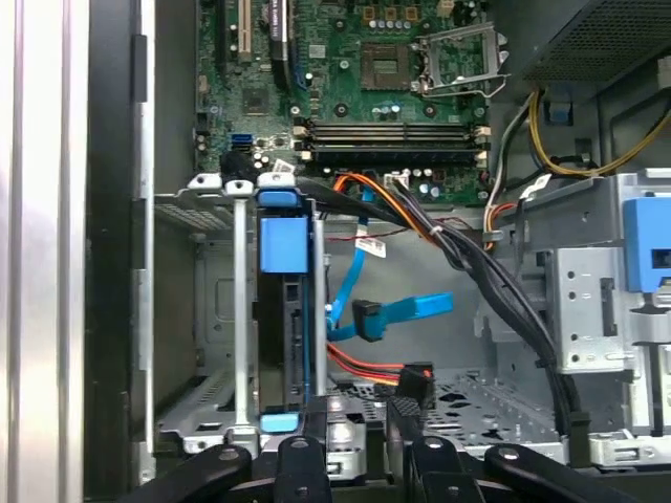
estimated depth of the disk seen at column 286, row 245 (cm): 19.9
range the disk seen at column 286, row 245 to the spot at pixel column 104, row 184 (cm): 8.4
camera depth of the spot at pixel column 442, row 471 (cm): 9.9
depth at the spot at pixel column 559, row 293 (cm): 20.1
the spot at pixel column 190, row 383 depth (cm): 31.2
proximity winner the spot at pixel column 433, row 242 vs the spot at pixel column 104, row 184: spot at pixel column 104, row 184
the spot at pixel column 182, row 107 camera range (cm): 29.9
viewer distance to the spot at pixel column 362, row 91 (cm): 34.9
